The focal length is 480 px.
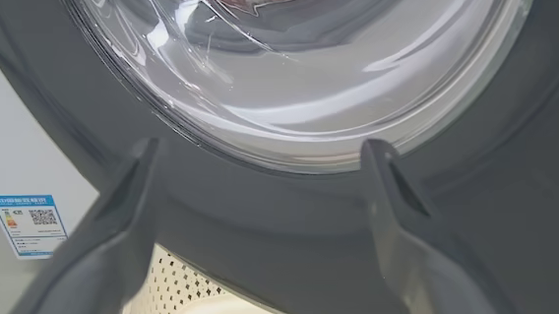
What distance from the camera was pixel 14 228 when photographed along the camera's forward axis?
0.532 m

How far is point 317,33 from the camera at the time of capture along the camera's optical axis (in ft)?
1.334

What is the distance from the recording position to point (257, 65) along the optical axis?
1.387 feet

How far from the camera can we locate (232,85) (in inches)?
16.97

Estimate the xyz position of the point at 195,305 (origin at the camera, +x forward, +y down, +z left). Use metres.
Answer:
(0.555, 0.159, 0.091)

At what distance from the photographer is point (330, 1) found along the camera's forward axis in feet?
1.314

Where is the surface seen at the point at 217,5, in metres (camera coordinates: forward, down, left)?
(0.407, -0.132, 0.054)

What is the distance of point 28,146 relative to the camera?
1.462 feet

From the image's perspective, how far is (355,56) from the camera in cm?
42.2

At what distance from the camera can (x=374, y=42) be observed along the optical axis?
0.413 metres

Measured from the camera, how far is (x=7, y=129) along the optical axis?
43.0cm
